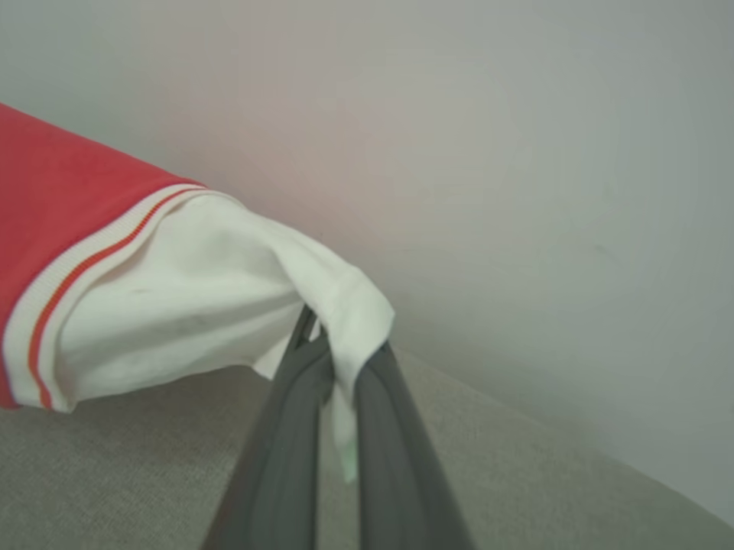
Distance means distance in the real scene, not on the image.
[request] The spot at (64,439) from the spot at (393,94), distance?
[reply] 35.6 cm
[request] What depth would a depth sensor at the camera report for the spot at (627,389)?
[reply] 45.5 cm
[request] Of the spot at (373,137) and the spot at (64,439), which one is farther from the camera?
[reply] the spot at (373,137)
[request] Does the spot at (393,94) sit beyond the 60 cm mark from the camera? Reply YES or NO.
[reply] NO
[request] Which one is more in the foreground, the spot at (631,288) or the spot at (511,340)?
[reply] the spot at (631,288)
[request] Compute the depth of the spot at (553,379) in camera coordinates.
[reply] 46.5 cm
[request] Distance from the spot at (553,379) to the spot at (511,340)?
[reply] 6.8 cm
